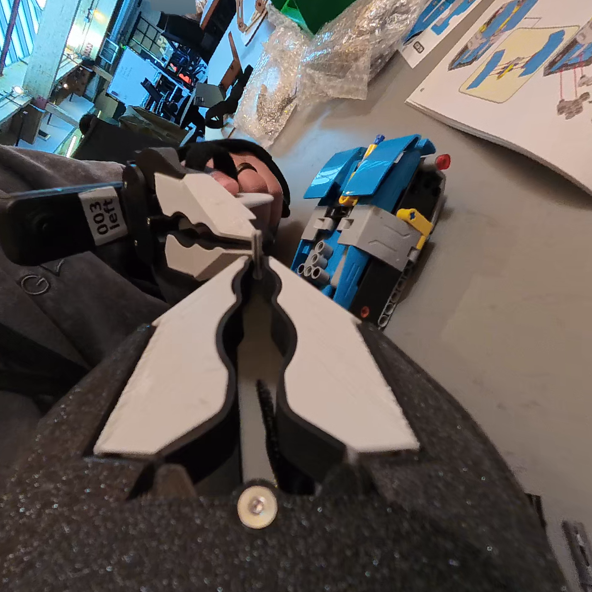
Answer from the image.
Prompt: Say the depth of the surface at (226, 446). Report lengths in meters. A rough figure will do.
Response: 0.07 meters

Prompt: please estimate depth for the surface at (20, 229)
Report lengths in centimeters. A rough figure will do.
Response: 18 centimeters

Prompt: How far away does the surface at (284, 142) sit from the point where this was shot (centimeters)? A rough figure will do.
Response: 44 centimeters

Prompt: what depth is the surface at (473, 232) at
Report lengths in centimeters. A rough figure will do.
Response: 19 centimeters

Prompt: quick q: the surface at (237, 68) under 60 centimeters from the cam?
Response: no

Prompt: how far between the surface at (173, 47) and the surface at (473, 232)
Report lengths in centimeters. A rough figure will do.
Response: 618 centimeters

